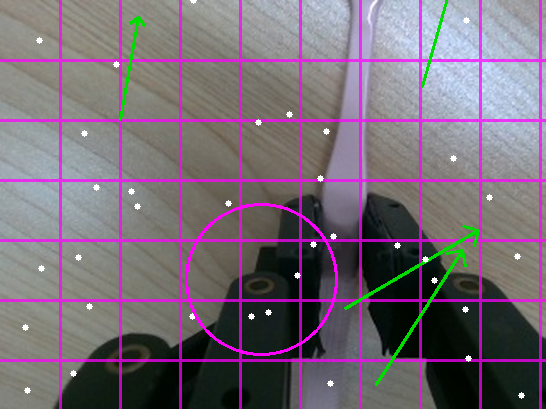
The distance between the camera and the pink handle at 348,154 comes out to 9.7 centimetres.
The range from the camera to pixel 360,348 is 11.5 centimetres.
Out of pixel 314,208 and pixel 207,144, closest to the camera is pixel 314,208.
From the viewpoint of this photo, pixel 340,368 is 10.7 centimetres away.
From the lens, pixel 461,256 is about 10.6 centimetres away.
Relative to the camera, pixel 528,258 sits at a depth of 10.4 centimetres.
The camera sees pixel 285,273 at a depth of 7.2 centimetres.
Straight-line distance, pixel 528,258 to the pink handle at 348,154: 6.4 centimetres.
